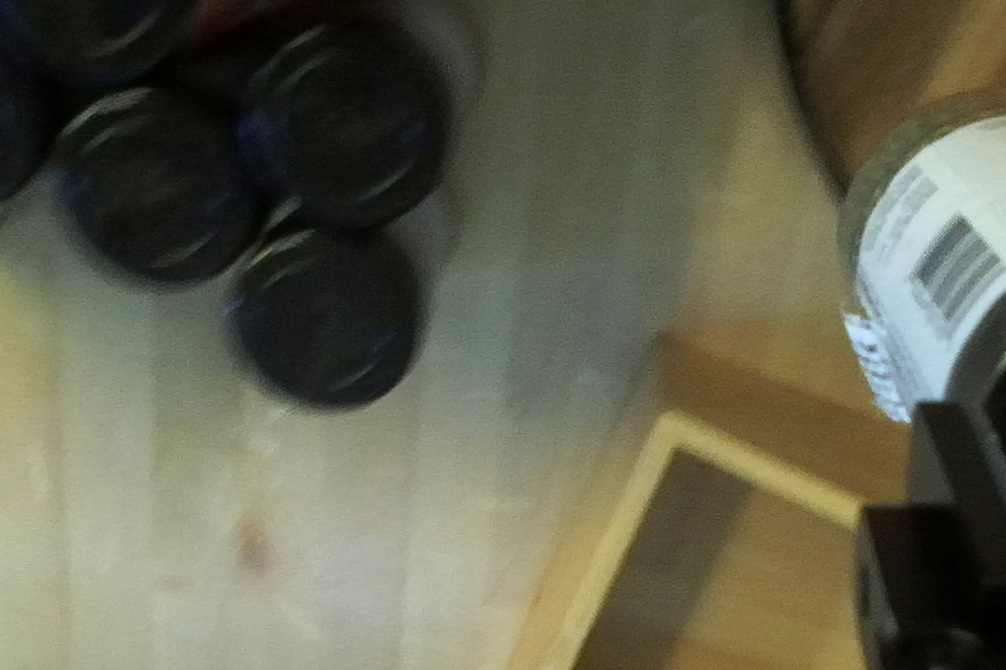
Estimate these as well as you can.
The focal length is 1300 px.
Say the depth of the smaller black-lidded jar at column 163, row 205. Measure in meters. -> 0.288
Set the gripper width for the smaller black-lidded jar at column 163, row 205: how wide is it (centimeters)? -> 4.0
